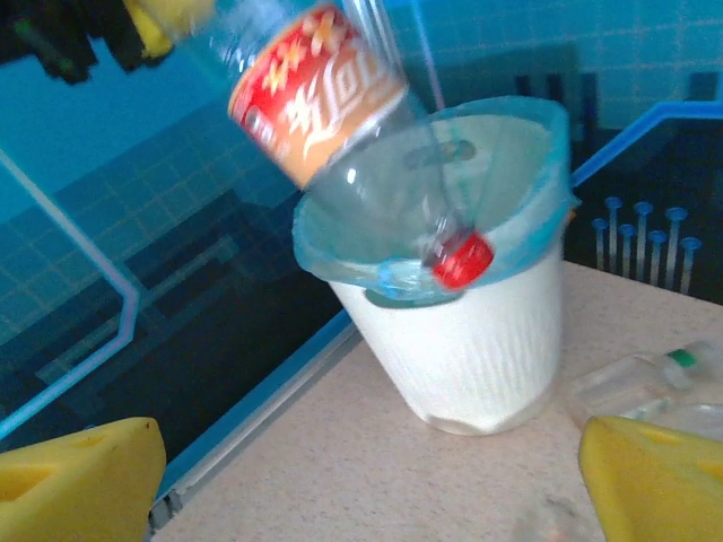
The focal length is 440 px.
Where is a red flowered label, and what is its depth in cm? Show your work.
Pixel: (318, 87)
Opposite edges: (258, 143), (365, 44)
Apparent span = √((365 − 258)² + (143 − 44)²) = 146 px
Actual span ≈ 5.8 cm
Depth = focal length × actual span / apparent span = 440 × 5.8 / 146 = 17.5 cm
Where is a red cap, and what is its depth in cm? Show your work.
Pixel: (463, 265)
Opposite edges: (442, 284), (487, 244)
Apparent span = √((487 − 442)² + (284 − 244)²) = 60 px
Actual span ≈ 2.8 cm
Depth = focal length × actual span / apparent span = 440 × 2.8 / 60 = 20.5 cm
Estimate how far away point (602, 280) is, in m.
0.64
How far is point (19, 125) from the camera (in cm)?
45.9
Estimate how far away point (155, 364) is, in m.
0.63
